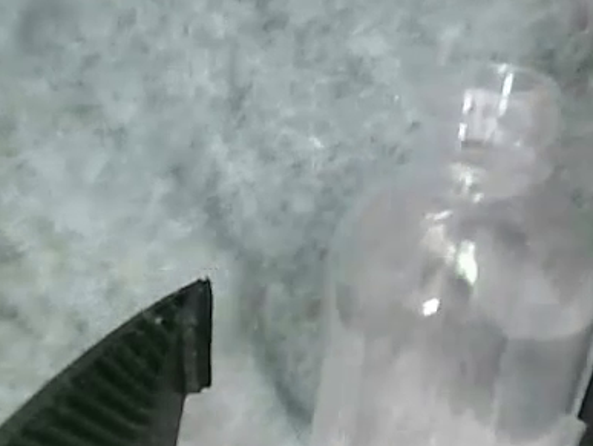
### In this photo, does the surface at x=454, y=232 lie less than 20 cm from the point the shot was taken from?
yes

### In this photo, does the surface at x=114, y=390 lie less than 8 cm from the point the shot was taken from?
no

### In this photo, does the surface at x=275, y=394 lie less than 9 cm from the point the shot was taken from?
no

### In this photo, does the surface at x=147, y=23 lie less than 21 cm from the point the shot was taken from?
yes

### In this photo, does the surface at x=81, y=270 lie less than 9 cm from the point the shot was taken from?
no

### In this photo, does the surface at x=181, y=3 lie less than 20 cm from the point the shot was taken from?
yes

